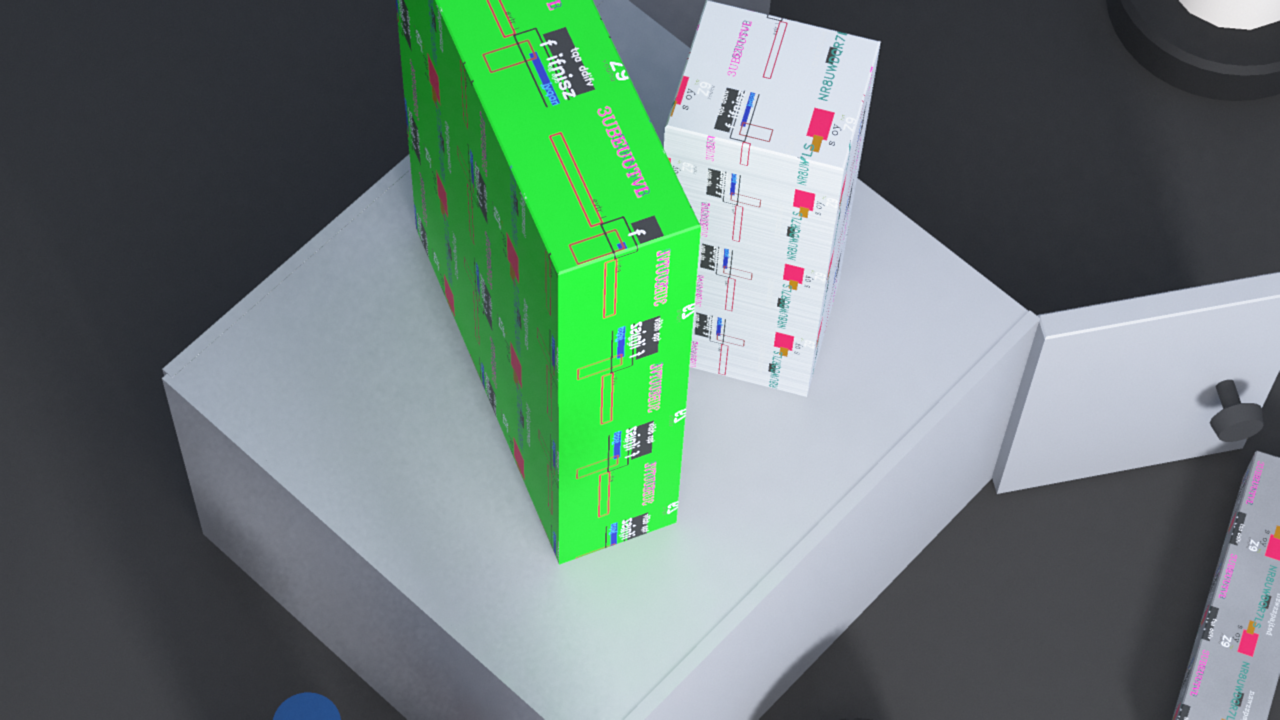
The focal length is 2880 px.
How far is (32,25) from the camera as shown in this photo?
1.701 meters

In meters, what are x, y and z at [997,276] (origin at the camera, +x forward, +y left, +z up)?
(1.636, -0.203, 0.047)

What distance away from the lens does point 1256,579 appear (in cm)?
151.3

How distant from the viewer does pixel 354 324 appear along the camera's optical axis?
4.614ft

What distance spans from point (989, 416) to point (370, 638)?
333 mm

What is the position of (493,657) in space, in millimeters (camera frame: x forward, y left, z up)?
(1326, 67, -137)

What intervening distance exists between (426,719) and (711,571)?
0.680 ft

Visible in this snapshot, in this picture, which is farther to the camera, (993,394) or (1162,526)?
(1162,526)

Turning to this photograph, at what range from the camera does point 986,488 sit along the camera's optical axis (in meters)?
1.574

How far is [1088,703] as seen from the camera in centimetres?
151.6

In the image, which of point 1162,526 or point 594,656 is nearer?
point 594,656

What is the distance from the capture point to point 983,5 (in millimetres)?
1724

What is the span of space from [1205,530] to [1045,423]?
0.426 feet

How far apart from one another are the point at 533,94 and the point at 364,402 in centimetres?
28.8

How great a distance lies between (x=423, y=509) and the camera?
136.1 centimetres

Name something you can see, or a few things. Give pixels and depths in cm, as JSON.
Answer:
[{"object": "box", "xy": [557, 253], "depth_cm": 111.0}]

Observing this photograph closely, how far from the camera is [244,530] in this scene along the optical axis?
1.478 meters
